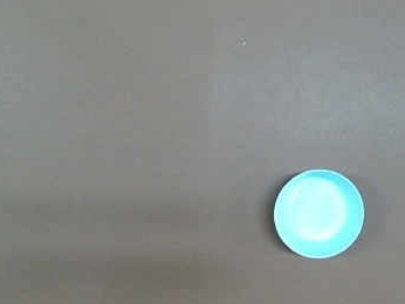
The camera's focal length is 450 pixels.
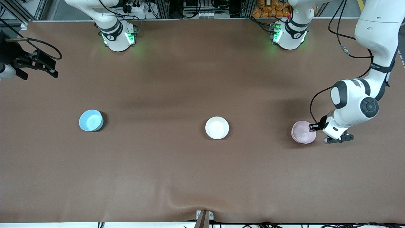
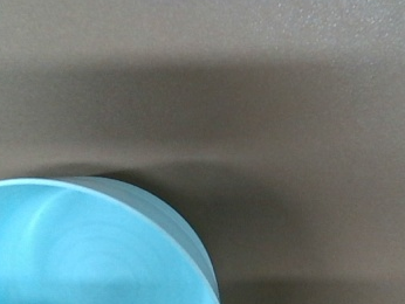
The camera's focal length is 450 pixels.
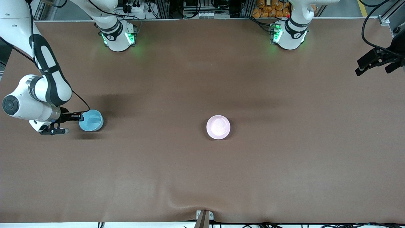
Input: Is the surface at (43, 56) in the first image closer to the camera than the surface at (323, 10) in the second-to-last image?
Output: no
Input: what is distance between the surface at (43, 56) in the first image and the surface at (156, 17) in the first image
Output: about 0.166 m
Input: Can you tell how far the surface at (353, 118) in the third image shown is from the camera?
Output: about 0.167 m
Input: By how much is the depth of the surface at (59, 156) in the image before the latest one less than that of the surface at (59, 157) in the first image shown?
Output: 0.476 m
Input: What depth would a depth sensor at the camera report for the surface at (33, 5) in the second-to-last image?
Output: about 0.181 m
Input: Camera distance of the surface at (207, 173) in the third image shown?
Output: about 0.183 m
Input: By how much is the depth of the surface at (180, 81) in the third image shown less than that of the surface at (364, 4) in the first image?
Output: 0.437 m
